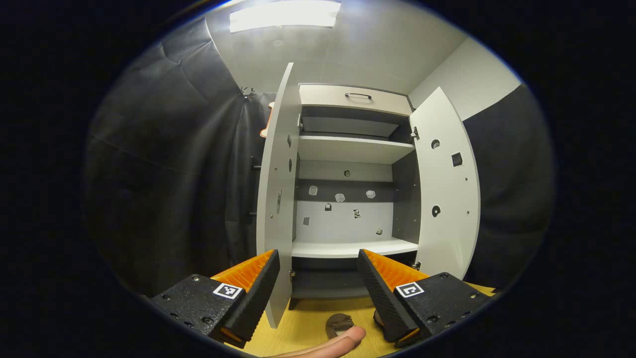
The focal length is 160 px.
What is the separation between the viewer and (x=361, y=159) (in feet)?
2.389

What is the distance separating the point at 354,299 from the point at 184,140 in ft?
2.992

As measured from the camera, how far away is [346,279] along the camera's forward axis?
1.780ft

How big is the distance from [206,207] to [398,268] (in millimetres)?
739

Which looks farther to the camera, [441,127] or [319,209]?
[319,209]

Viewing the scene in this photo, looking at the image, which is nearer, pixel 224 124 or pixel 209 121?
pixel 209 121

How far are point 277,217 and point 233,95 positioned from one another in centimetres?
93.2

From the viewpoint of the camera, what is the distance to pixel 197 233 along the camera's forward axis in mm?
475

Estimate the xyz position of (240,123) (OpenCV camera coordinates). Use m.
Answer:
(-0.497, -0.424, 0.874)

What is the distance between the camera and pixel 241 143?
857 mm

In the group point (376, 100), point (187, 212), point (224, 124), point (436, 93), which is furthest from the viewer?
point (224, 124)

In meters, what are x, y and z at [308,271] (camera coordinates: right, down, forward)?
(-0.040, 0.464, 0.619)

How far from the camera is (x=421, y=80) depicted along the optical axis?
133.7cm

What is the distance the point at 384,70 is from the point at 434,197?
6.412ft

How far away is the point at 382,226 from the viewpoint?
713 mm

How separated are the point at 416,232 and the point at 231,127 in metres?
1.103

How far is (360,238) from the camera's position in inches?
27.84

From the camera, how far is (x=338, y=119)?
65.2 centimetres

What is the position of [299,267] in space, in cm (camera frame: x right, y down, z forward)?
(-8.5, 46.0, 64.4)

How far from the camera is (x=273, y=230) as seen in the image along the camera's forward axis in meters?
0.262

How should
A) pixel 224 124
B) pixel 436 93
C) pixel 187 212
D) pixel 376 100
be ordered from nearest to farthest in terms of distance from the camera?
pixel 436 93, pixel 187 212, pixel 376 100, pixel 224 124

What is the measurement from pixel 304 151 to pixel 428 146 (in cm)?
49.4

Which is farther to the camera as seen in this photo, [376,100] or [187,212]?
[376,100]
